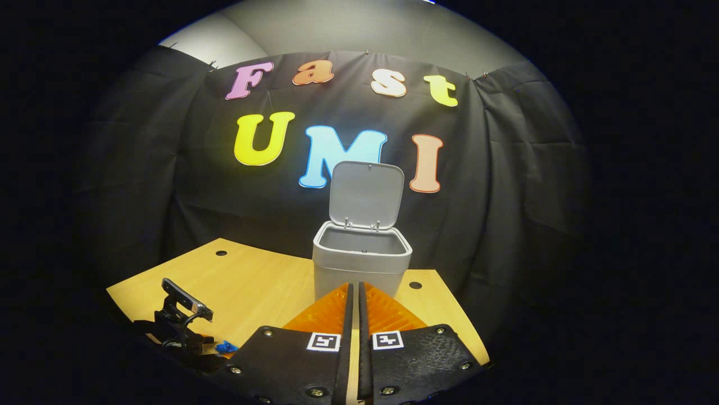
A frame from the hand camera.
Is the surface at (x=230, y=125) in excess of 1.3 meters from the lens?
no
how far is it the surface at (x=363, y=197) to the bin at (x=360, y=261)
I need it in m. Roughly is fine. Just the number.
0.22
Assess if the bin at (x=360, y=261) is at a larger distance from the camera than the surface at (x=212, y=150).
no
